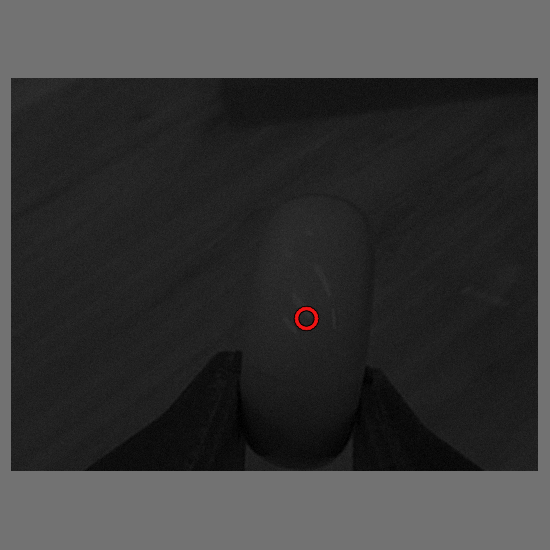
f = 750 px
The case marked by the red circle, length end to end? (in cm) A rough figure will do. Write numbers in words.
five centimetres
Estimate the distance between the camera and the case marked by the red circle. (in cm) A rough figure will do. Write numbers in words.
eleven centimetres
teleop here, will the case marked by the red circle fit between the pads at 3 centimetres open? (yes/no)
yes
